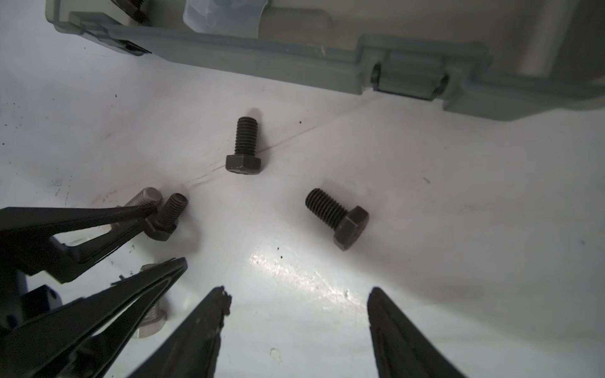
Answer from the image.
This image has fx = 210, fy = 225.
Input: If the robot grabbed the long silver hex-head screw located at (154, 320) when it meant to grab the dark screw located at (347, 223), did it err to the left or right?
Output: Left.
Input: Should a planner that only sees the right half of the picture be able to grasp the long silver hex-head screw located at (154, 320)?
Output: No.
